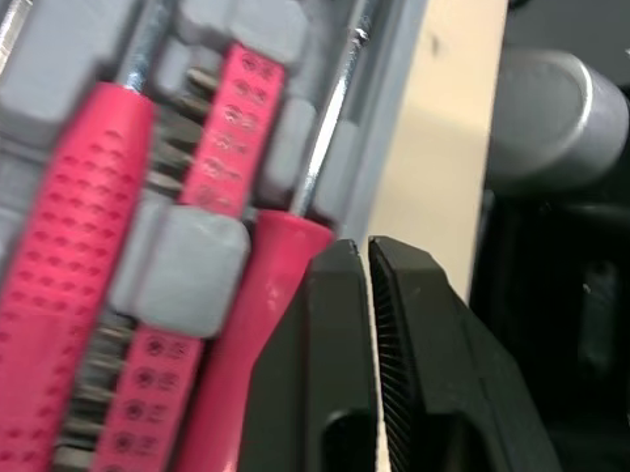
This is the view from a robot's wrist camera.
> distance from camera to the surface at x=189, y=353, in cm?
13.4
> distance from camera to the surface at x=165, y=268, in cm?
13.3
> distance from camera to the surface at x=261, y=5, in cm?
14.6
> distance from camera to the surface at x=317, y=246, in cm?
14.4
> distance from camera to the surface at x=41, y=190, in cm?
12.5
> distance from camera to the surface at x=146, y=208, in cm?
13.5
